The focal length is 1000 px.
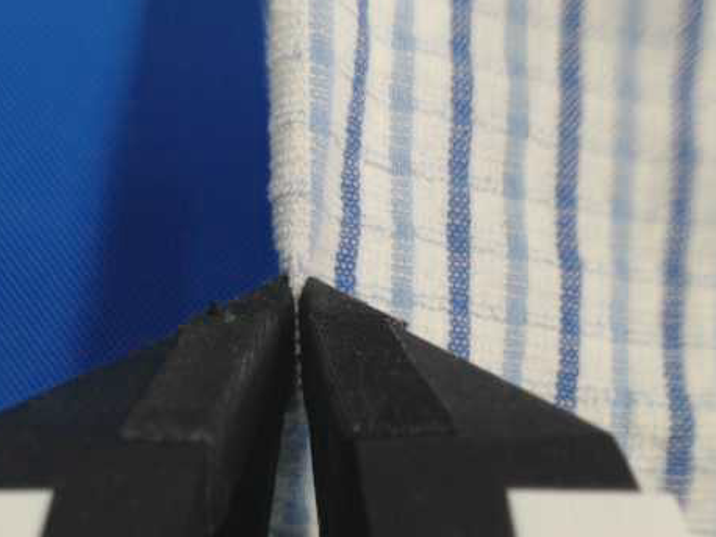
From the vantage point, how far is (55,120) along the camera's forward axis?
211mm

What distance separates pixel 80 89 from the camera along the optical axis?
0.212 metres

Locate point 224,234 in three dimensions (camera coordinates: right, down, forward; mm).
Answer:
(-29, -7, 213)

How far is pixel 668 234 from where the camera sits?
0.738 ft

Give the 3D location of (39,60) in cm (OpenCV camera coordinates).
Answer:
(-6.9, -4.5, 21.1)

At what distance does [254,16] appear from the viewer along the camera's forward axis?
0.712 feet

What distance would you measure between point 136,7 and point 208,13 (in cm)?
1.6

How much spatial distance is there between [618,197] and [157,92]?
0.104 meters

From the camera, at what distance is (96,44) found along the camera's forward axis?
0.213 meters

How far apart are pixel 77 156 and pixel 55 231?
1.7 cm

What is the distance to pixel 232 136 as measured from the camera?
0.215 meters

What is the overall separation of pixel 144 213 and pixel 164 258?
1.1 centimetres

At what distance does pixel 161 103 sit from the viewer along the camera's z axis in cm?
21.4

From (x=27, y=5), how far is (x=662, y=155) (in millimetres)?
143

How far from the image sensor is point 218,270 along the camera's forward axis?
212mm

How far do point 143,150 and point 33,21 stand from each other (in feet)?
0.122

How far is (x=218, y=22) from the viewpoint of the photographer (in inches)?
8.52

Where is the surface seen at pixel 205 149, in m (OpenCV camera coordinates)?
(-0.033, -0.026, 0.214)
